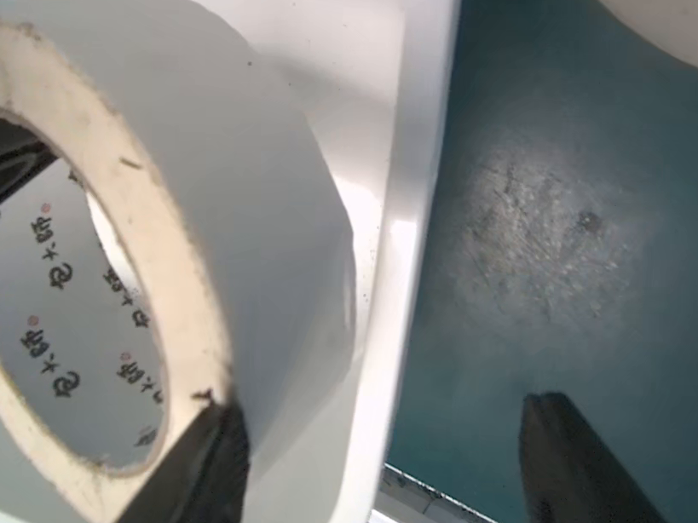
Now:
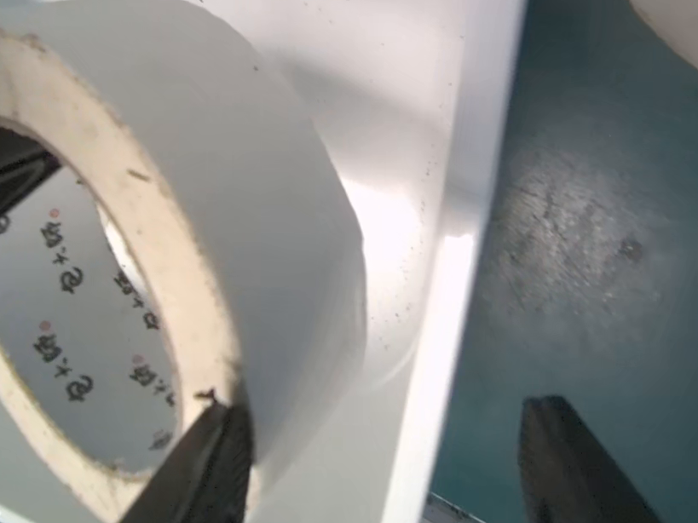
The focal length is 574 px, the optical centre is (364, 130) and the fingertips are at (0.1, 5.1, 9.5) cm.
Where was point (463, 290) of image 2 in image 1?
[410, 263]
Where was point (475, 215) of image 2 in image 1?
[422, 188]
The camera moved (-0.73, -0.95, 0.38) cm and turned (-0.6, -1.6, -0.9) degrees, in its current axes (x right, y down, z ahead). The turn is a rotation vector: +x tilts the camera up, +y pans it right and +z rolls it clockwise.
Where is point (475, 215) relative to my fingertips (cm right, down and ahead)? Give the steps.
Match in image 1: (422, 188)
Lens distortion: small
Corrected for the turn = (422, 188) rotated by (0.6, 1.6, 0.9) degrees = (437, 183)
Shift in x = 437 - 475 = -38 px
Pixels from centre = 437 - 364 = 73 px
Depth = (focal length · move right - pixels from centre · move ahead) / shift = (574 · (-0.73) - 73 · 0.38) / (-38) = (-419.02 - 27.74) / (-38) = -446.76 / (-38) = 11.8 cm
Right of the camera = (x - centre x) · depth / focal length = (475 - 364) · 11.8 / 574 = 2.3 cm
Down from the camera = (y - centre y) · depth / focal length = (215 - 130) · 11.8 / 574 = 1.7 cm
From the fingertips = (right, down, depth) - fingertips = (2.3, 1.7, 11.8) - (0.1, 5.1, 9.5) = (2.2, -3.4, 2.3) cm
Between the fingers? no
